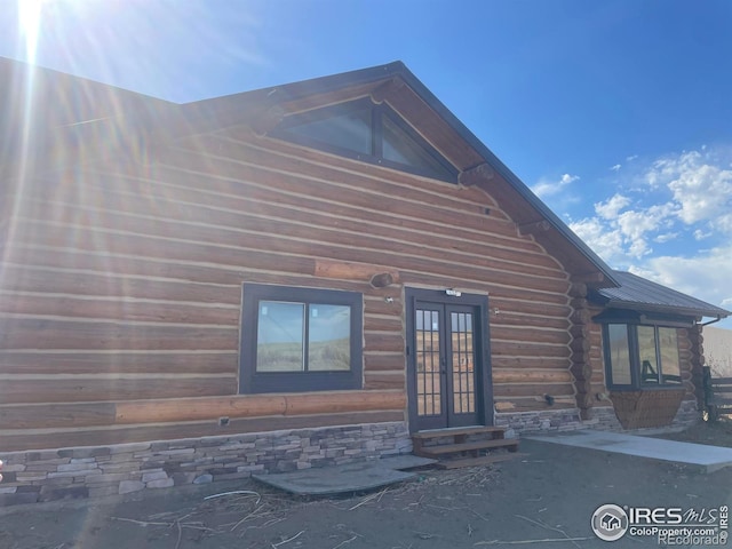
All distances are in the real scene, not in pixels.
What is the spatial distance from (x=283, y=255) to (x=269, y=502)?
2.94 metres

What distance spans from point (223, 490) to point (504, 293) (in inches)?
223

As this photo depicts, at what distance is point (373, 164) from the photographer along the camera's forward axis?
787 cm

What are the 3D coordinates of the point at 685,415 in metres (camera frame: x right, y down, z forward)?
(7.44, 3.29, 12.12)

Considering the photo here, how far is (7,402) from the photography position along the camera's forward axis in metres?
4.82

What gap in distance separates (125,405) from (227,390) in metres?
1.09

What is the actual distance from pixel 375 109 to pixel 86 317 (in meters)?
5.08

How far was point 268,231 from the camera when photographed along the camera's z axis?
6.63 m

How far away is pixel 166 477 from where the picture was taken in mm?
5465

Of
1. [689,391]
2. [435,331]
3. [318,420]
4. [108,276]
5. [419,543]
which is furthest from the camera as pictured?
[689,391]

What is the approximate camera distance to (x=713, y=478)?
6.35 metres

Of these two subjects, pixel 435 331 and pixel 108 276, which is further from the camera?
pixel 435 331

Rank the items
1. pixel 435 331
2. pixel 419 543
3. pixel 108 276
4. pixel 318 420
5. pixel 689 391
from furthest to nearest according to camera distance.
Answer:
1. pixel 689 391
2. pixel 435 331
3. pixel 318 420
4. pixel 108 276
5. pixel 419 543

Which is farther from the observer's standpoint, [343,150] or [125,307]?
[343,150]

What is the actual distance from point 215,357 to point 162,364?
585 millimetres

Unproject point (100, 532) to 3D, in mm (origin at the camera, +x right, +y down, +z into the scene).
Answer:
(-2236, 2169, 4379)

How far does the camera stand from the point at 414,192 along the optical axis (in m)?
8.31

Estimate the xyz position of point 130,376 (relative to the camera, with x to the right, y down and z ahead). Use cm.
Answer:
(-246, 107, 545)

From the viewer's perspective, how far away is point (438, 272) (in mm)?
8328

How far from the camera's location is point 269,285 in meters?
6.50

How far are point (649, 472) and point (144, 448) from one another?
20.0 ft

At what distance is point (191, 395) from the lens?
579cm
